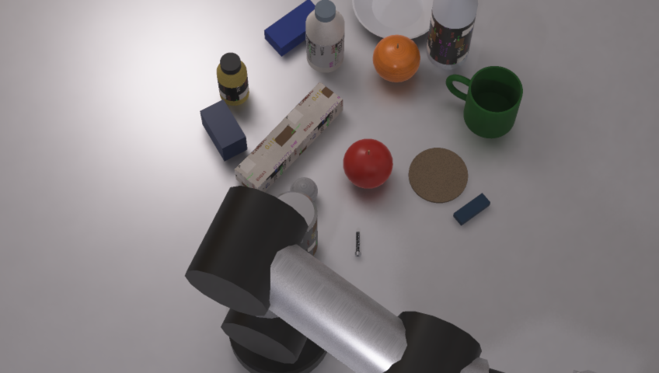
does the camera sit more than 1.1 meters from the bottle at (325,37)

yes

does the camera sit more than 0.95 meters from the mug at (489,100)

yes

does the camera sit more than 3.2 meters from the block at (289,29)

no

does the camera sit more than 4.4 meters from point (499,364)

no

